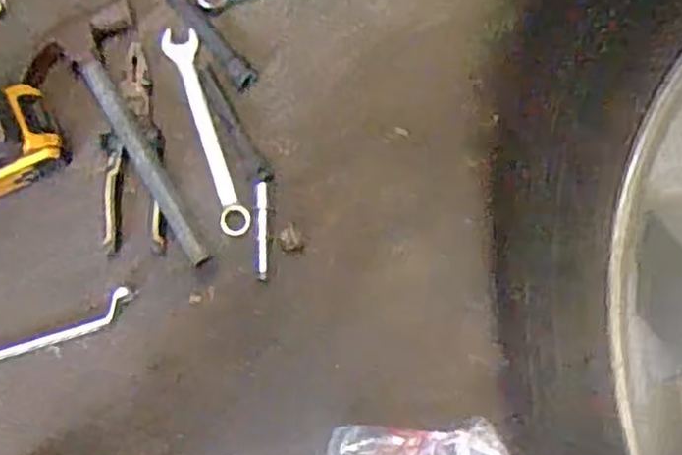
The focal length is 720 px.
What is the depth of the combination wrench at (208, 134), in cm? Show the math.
Edges: (170, 29), (240, 237)
True size parallel to the image plane ≈ 21.2 cm
Apparent size = √((240 − 170)² + (237 − 29)²) = 219 px
Depth = focal length × true size / apparent size = 720 × 21.2 / 219 = 69.7 cm
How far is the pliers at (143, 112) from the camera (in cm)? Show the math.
Edges: (143, 49), (151, 248)
True size parallel to the image plane ≈ 18.8 cm
Apparent size = √((151 − 143)² + (248 − 49)²) = 199 px
Depth = focal length × true size / apparent size = 720 × 18.8 / 199 = 68.0 cm
